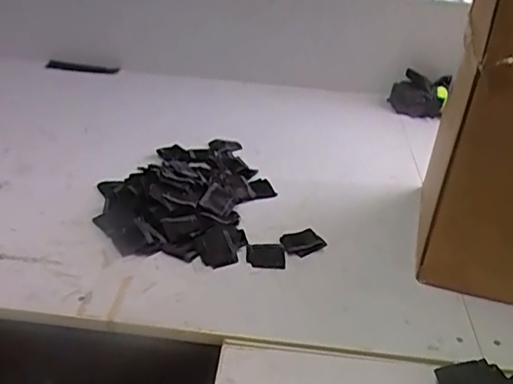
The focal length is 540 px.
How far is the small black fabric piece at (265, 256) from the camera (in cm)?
75.3
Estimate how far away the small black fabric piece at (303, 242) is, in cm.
78.6
